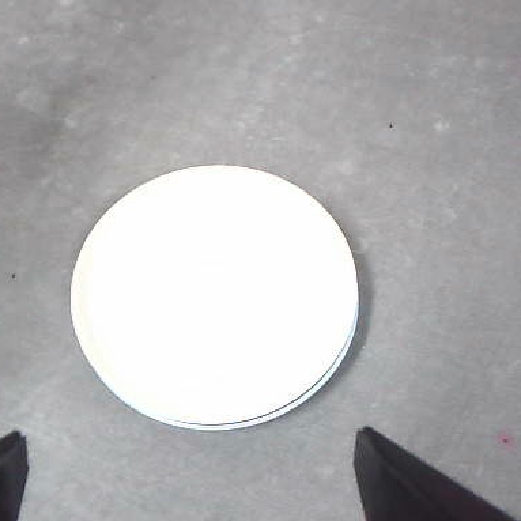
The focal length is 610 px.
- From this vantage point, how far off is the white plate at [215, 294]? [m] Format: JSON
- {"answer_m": 0.460}
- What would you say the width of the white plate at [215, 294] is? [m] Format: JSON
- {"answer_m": 0.214}
